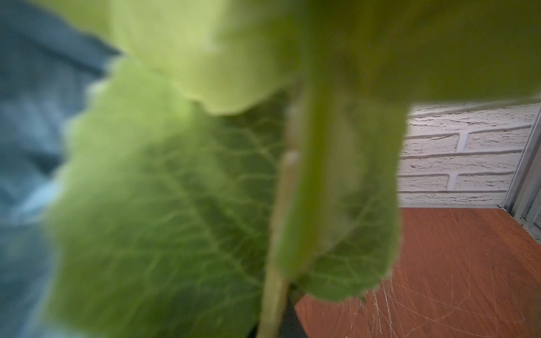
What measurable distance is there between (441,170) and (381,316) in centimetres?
33.6

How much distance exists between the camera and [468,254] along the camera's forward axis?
34.9cm

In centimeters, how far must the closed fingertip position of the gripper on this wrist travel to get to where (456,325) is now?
38.3

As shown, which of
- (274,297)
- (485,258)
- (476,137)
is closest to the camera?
(274,297)

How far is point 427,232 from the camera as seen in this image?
0.401m

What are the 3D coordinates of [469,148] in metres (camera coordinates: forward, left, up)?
(0.400, -0.444, 0.032)

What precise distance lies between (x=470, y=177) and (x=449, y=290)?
25.7cm

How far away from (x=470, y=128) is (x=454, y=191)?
5.79 inches

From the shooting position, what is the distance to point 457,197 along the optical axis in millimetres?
451

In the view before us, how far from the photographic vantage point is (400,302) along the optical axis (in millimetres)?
316

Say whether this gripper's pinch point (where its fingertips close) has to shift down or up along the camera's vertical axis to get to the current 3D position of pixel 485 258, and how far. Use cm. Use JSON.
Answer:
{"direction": "down", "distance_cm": 10.6}

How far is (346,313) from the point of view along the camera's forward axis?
32.1 centimetres

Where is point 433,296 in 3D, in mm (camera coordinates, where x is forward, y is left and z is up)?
(311, -287, -202)

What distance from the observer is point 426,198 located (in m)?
0.475

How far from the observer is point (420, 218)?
0.430 metres

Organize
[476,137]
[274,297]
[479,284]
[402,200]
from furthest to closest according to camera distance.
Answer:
[402,200], [476,137], [479,284], [274,297]

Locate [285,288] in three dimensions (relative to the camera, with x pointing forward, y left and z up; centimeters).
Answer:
(6.1, -0.8, -3.7)

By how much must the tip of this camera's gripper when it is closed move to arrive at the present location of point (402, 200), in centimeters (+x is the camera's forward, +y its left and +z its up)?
(40.1, -37.6, -3.7)

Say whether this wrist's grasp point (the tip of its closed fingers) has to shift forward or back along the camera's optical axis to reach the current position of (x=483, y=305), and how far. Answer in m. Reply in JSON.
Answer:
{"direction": "forward", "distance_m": 0.194}

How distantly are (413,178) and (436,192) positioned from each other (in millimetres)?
62

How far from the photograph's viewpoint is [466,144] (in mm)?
398

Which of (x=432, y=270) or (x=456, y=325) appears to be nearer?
(x=456, y=325)

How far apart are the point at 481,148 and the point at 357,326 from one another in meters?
0.419

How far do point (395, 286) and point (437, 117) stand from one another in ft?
1.066

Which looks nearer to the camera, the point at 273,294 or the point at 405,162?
the point at 273,294

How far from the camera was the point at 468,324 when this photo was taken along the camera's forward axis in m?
0.275
